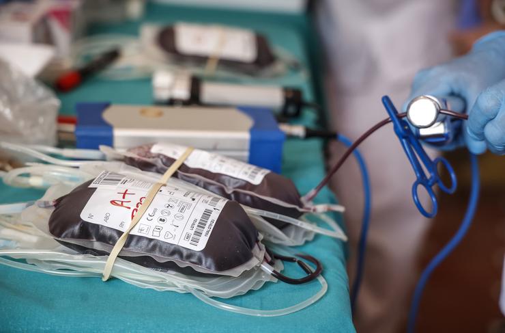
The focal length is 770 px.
<question>Estimate the camera's range to the forceps with blue handle.</question>
<answer>62.8 cm</answer>
